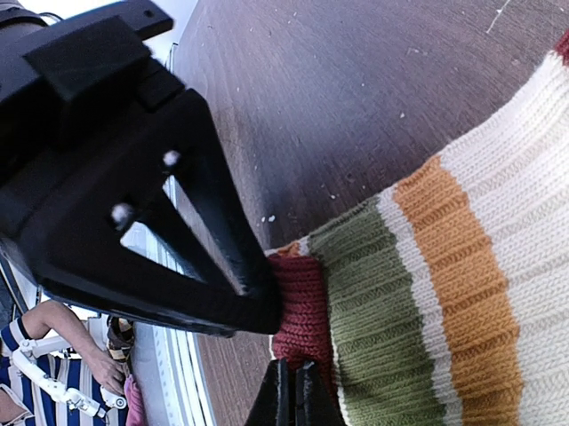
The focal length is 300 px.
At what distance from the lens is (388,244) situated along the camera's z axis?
0.251 ft

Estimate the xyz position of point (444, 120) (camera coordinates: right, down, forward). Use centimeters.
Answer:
(4.1, -2.4, 7.1)

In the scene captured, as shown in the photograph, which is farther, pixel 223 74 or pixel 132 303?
pixel 223 74

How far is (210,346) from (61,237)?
15.3 centimetres

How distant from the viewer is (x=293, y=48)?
0.14m

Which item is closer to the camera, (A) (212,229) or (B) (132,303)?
(B) (132,303)

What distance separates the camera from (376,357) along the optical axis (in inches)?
2.83

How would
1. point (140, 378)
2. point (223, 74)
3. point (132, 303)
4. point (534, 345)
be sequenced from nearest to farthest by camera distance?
point (534, 345) < point (132, 303) < point (223, 74) < point (140, 378)

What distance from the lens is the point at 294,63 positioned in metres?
0.13

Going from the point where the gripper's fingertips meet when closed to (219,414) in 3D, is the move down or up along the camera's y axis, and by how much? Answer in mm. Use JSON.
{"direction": "down", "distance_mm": 76}

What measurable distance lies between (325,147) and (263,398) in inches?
3.36

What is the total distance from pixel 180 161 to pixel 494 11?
0.328ft

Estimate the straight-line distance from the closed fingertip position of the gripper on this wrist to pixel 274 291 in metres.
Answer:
0.03

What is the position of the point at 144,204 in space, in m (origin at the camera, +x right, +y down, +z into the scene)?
(-0.036, -0.002, 0.070)

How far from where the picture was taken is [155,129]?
0.230ft

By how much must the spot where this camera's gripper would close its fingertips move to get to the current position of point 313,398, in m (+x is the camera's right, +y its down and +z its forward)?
(0.005, -0.007, -0.026)

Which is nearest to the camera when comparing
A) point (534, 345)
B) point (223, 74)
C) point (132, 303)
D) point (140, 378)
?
point (534, 345)

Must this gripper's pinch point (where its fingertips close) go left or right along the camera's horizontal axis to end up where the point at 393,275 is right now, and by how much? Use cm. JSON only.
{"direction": "right", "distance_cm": 2.5}

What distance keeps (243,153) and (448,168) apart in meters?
0.12

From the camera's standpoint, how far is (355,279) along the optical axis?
0.275 ft

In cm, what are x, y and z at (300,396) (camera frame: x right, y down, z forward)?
(0.3, 4.9, 6.9)

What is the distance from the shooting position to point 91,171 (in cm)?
5.6

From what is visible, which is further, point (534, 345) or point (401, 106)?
point (401, 106)

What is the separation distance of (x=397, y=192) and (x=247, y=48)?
0.16 metres

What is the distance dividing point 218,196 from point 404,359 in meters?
0.07

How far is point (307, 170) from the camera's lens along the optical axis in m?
0.12

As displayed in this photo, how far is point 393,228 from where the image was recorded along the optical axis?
2.99 inches
